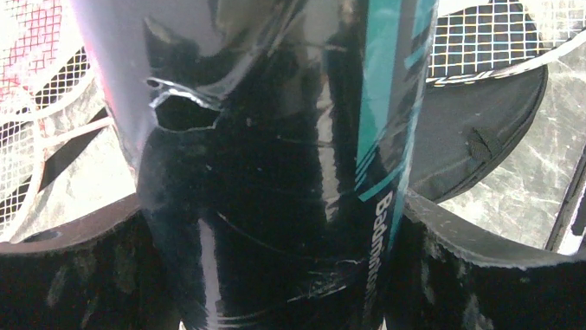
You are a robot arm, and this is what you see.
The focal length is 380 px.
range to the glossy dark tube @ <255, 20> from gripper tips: 10.3 cm
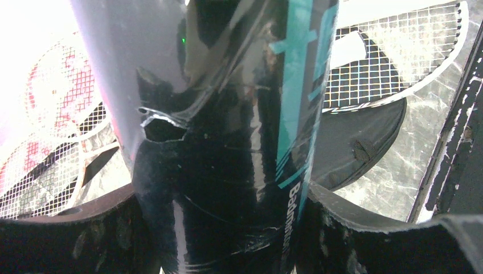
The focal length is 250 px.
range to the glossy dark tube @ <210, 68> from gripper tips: 10.3 cm
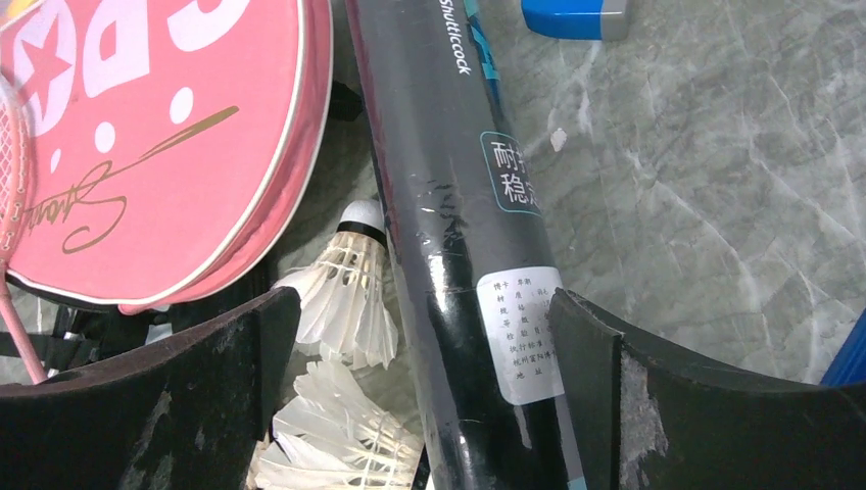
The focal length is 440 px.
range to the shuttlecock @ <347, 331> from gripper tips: 5.7 cm
